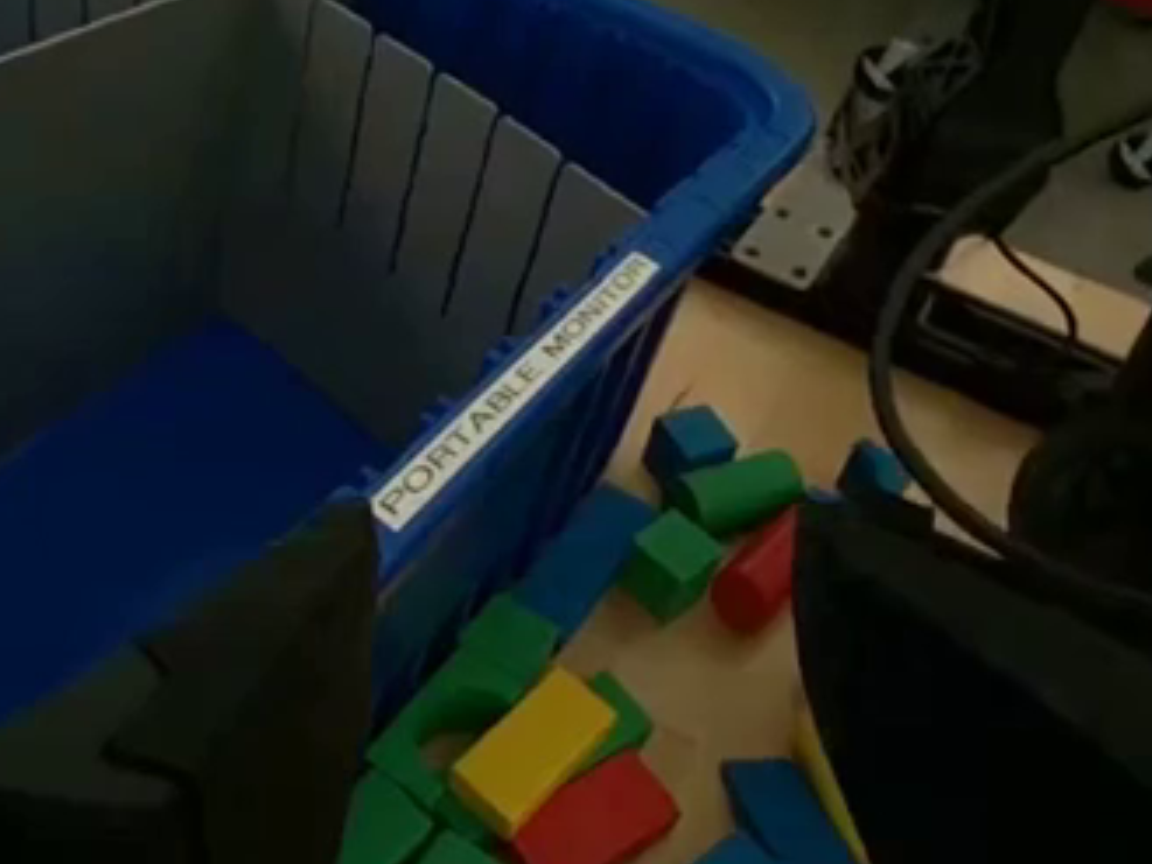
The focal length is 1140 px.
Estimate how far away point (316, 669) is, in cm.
8.2
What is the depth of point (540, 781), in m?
0.388
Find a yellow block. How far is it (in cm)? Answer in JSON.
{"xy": [540, 739], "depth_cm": 40.0}
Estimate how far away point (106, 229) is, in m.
0.454
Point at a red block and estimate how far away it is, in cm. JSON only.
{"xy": [611, 809], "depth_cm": 39.9}
